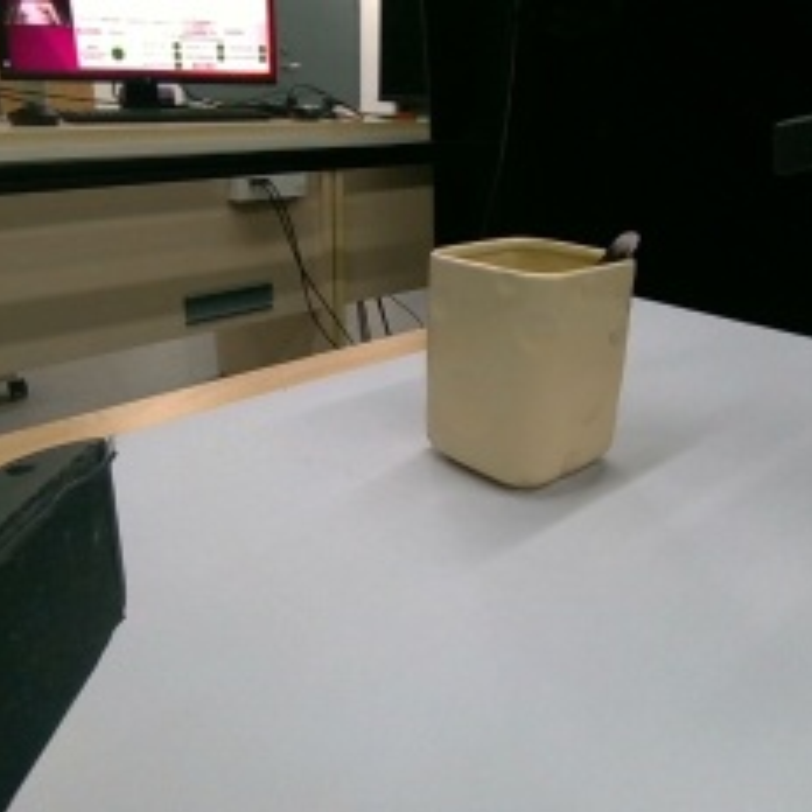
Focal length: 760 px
Prompt: Is the cup near 530,362's width under 200 mm?
Response: yes

Prompt: Is the monitor near 134,40 farther from the camera than the cup near 530,362, or is it the other way around?
Response: Farther: the monitor

